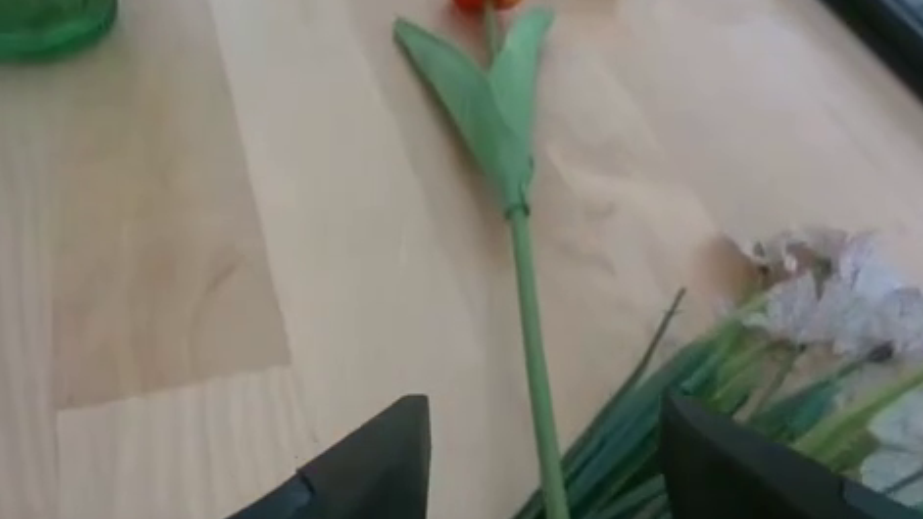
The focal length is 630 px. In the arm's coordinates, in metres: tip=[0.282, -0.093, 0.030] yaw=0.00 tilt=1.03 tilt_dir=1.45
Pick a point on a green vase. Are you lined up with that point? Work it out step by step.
Green vase: at (8, 8)
Going straight down, the gripper lands at: (502, 500)
Error right in the picture ≈ -0.134 m
Error up in the picture ≈ 0.106 m
Picture right, in the arm's axes = (cos(yaw), sin(yaw)) = (cos(0.00), sin(0.00)) = (1.000, 0.000)
Picture up, in the arm's axes = (-sin(yaw), cos(yaw)) = (0.000, 1.000)
Move = error right × picture right + error up × picture up = -0.134 × (1.000, 0.000) + 0.106 × (0.000, 1.000) = (-0.134, 0.106) m
New position = tip + move = (0.282, -0.093) + (-0.134, 0.106) = (0.148, 0.013) m
Distance to move = √((-0.134)² + 0.106²) = 0.171 m
Lined up (within 0.02 m)? 0.171 ≥ 0.02, so no
